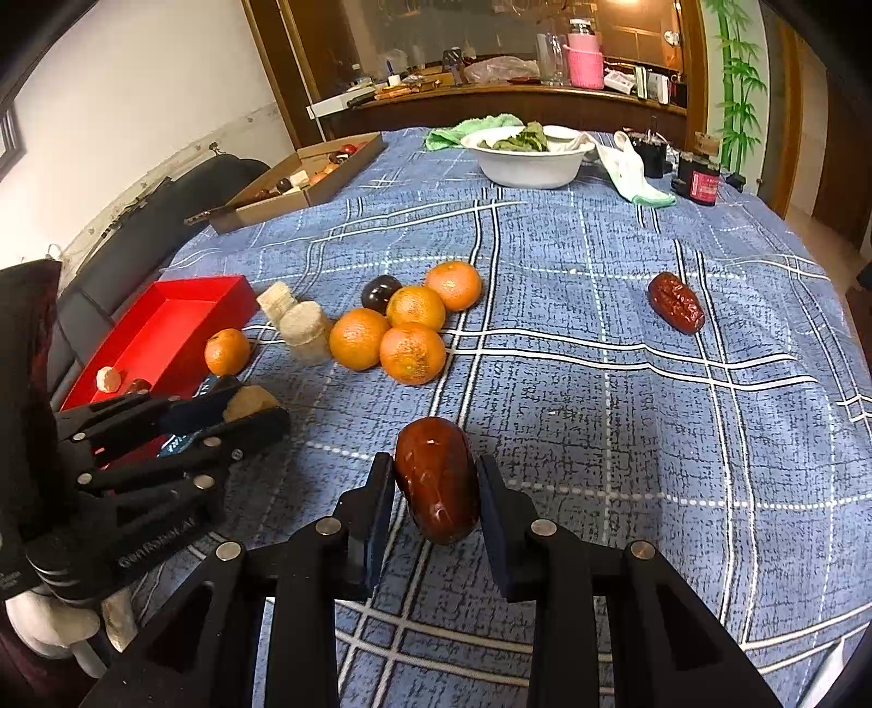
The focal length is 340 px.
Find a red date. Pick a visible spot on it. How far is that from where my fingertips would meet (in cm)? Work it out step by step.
Where the fingertips would meet: pixel (433, 468), depth ≈ 12.9 cm
Red date: pixel (437, 480), depth ≈ 10.1 cm
Ahead = object depth - fingertip depth = 10.1 - 12.9 = -2.8 cm
Right of the fingertips ≈ 0.1 cm
Down from the fingertips ≈ -0.4 cm
Distance = √(ahead² + right² + down²) = √((-2.8)² + 0.1² + (-0.4)²) = 2.8 cm
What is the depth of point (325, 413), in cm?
18.0
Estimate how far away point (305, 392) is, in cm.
19.2
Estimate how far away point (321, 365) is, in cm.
20.4
